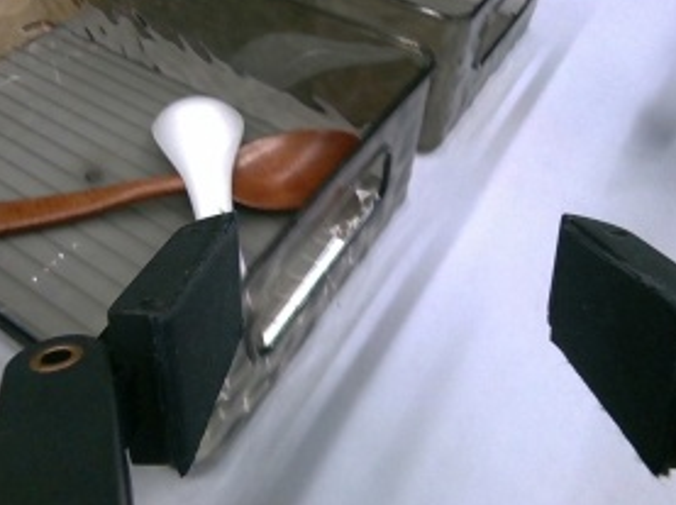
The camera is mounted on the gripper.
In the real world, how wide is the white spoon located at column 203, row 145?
I'd put it at 33mm.

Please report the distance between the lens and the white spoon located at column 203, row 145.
The depth is 234mm.

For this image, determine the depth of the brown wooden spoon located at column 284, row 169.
I'd say 231mm.

